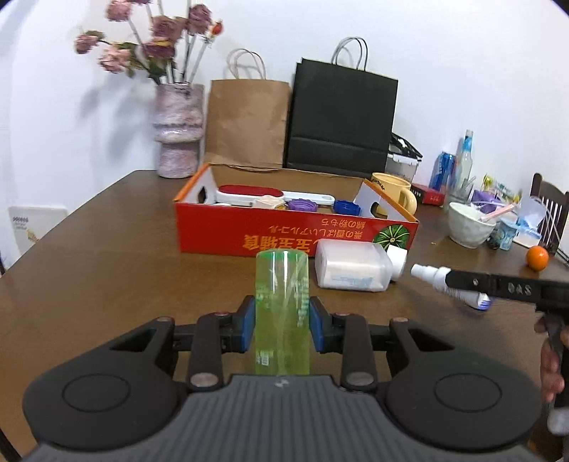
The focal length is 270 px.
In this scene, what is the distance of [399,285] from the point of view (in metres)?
0.320

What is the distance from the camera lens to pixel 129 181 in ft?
1.879

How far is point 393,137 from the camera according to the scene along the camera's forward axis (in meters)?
0.615

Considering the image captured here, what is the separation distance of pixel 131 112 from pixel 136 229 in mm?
483

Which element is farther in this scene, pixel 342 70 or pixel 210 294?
pixel 342 70

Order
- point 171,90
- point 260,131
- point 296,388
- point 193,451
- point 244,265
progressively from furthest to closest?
point 260,131, point 171,90, point 244,265, point 296,388, point 193,451

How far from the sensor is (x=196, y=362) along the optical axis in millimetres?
67

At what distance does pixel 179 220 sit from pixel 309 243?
0.539ft

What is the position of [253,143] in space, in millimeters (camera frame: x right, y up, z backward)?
(-74, 231, -621)

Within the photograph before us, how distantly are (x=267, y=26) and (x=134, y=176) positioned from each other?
1.756ft

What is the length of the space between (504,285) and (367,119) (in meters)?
0.536

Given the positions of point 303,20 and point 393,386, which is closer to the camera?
point 393,386

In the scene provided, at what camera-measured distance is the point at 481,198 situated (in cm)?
58.7

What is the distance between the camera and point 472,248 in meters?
0.462

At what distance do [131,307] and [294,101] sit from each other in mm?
540

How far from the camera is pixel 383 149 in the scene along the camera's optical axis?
61.0 centimetres

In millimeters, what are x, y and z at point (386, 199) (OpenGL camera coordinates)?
(179, 65, -436)

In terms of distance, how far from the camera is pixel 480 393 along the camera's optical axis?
0.043 m

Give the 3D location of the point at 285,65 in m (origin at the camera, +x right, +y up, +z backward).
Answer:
(0.004, 0.454, -0.597)

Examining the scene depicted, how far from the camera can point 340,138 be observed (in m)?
0.596

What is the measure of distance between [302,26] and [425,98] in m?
0.420

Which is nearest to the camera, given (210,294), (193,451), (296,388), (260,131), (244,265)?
(193,451)

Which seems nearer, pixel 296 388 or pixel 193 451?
pixel 193 451
